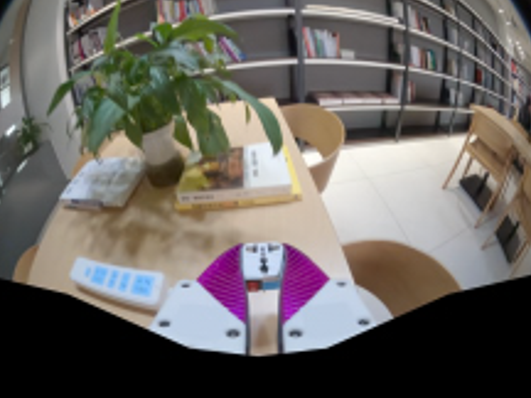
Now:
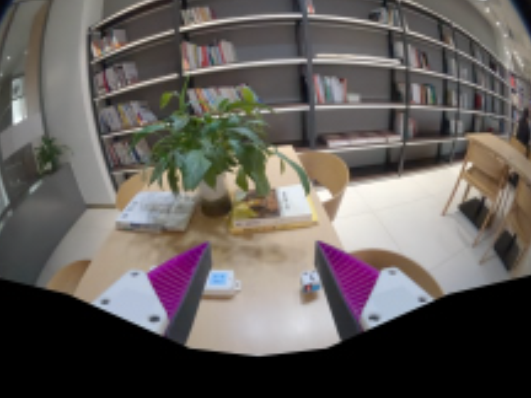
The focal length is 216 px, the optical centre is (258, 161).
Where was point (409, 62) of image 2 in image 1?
[408, 23]
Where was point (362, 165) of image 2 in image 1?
[356, 128]
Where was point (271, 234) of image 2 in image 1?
[231, 214]
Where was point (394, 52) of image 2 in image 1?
[392, 12]
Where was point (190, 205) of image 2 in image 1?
[134, 172]
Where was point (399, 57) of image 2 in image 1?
[398, 17]
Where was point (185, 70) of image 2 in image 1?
hidden
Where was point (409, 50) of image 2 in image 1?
[408, 11]
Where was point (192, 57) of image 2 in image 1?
[169, 13]
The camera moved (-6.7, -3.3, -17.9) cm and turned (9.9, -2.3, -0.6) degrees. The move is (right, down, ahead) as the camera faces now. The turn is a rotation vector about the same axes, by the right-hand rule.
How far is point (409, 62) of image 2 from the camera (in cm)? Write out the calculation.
Match in image 1: (408, 23)
Lens distortion: too large to triangulate
Depth by eye ≈ 166.6 cm
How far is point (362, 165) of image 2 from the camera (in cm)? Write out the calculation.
Match in image 1: (356, 128)
Lens distortion: too large to triangulate
Depth by eye ≈ 236.1 cm
